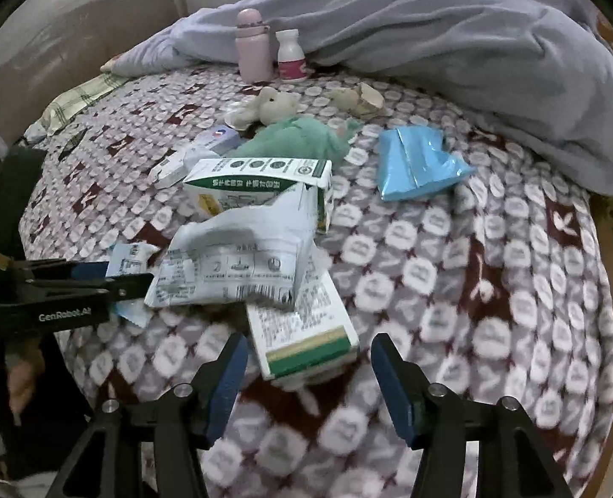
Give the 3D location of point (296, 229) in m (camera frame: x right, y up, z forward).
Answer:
(-0.006, 0.011, 0.143)

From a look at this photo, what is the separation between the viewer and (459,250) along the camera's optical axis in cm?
16.8

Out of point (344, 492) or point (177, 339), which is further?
point (177, 339)

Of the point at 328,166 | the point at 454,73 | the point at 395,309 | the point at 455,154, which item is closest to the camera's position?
the point at 395,309

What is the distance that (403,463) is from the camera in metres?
0.092

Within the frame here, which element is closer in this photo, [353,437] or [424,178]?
[353,437]

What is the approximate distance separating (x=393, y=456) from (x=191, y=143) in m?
0.401

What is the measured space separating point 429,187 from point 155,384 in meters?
0.254

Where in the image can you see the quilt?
[452,48]

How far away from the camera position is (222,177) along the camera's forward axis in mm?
189

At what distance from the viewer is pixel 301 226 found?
0.474 feet

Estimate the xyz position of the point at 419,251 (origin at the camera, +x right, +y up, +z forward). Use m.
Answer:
(0.083, -0.001, 0.182)

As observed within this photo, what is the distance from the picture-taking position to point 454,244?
0.176m

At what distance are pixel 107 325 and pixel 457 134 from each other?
1.355ft

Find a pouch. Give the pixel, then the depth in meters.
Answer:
(235, 261), 0.145 meters

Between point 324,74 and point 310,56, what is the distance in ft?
0.151

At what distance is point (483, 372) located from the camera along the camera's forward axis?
112 millimetres

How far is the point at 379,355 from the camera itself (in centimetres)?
10.1

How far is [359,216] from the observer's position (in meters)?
0.213
